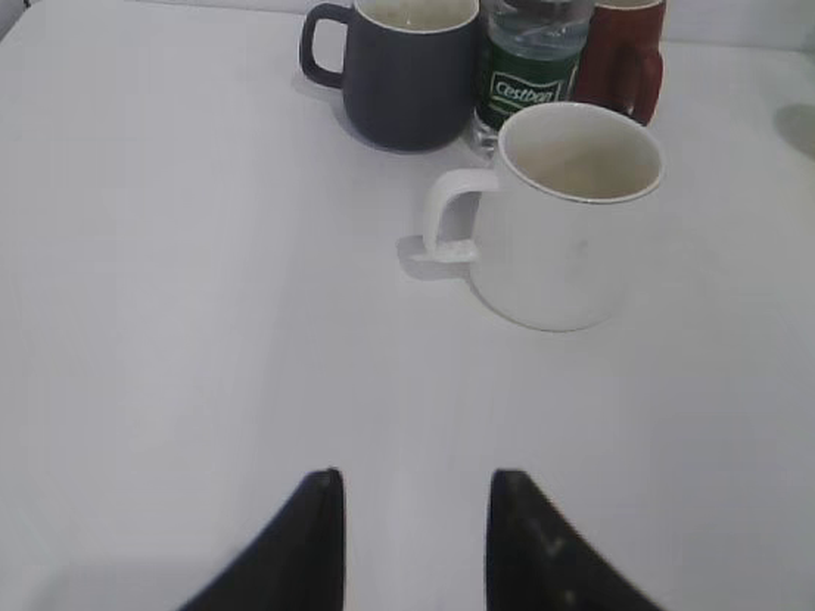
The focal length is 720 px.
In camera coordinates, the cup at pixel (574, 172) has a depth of 39.7 centimetres.
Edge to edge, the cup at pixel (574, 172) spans 8.6 centimetres.
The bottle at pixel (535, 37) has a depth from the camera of 41.7 centimetres.
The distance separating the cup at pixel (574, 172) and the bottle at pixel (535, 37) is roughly 8.6 centimetres.
